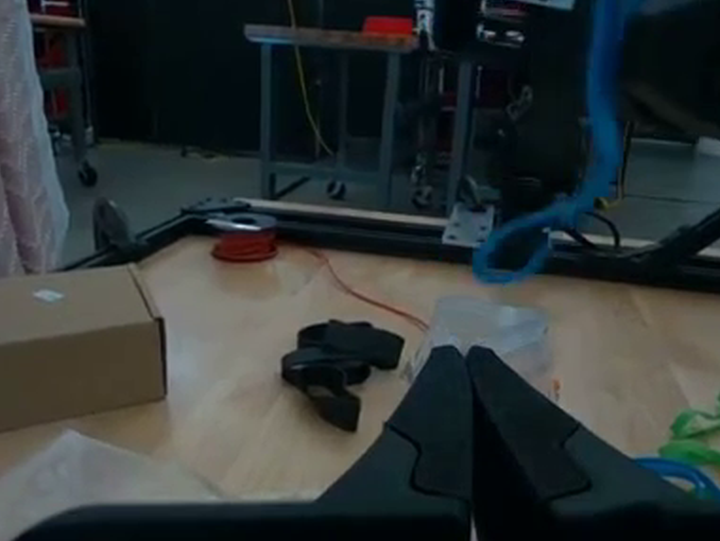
[request] Between the point at (x=705, y=441) and the black clip seen at (x=337, y=364), what's the distance?
A. 0.37 m B. 0.23 m
[reply] B
[request] Need depth of the black clip seen at (x=337, y=364) from the camera.
A. 0.10 m B. 0.15 m C. 0.38 m D. 0.24 m
[reply] C
[request] How much farther from the camera is the point at (x=205, y=4) than the point at (x=74, y=116)?
A. 0.85 m B. 0.41 m
[reply] A
[request] Estimate depth: the point at (x=301, y=280).
A. 0.36 m B. 1.43 m C. 0.57 m D. 0.91 m
[reply] C
[request] What's the camera's distance to the point at (x=705, y=441)?
A. 0.34 m B. 0.23 m
[reply] A
[request] Along the viewing direction, how far away is the point at (x=329, y=390)?
A. 0.77 m B. 0.09 m C. 0.37 m D. 0.18 m
[reply] C
